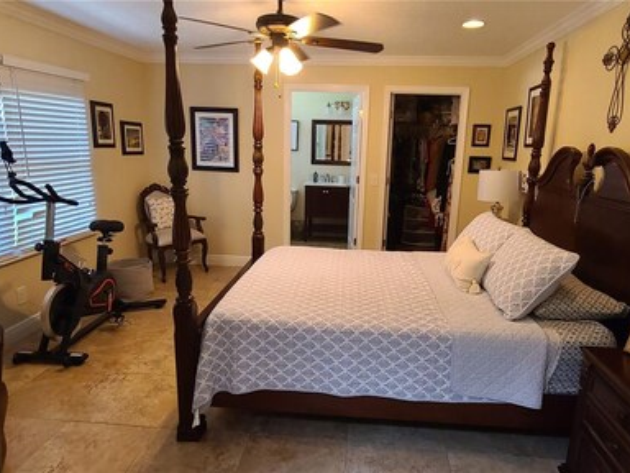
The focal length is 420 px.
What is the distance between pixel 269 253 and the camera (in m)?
3.20

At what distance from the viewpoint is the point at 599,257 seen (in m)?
2.17

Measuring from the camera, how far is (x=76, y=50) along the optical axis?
11.6 ft

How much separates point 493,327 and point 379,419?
29.6 inches

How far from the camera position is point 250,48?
14.0 feet

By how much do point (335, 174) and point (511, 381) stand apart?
4955 millimetres

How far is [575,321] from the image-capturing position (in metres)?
1.95

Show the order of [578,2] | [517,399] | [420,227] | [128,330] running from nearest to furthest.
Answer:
[517,399] < [578,2] < [128,330] < [420,227]

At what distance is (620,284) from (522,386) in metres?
0.72

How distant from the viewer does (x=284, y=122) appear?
4594 millimetres

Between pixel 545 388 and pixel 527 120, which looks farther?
pixel 527 120

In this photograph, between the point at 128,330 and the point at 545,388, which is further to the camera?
the point at 128,330

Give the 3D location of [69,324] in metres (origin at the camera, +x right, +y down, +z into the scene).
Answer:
(-1.61, 0.58, 2.85)

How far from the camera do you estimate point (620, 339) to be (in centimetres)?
194

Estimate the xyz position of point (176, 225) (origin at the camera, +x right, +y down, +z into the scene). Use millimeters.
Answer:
(-640, -50, 1984)

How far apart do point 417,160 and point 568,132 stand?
9.73 feet

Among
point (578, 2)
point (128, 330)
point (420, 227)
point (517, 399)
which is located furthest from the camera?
point (420, 227)

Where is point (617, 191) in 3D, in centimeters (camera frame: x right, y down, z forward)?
(153, -23, 205)

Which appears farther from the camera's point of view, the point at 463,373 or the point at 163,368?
the point at 163,368

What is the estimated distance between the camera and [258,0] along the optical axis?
8.82ft

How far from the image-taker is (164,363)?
9.23ft

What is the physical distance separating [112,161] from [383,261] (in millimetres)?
2837

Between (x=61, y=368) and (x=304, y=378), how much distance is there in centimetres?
174
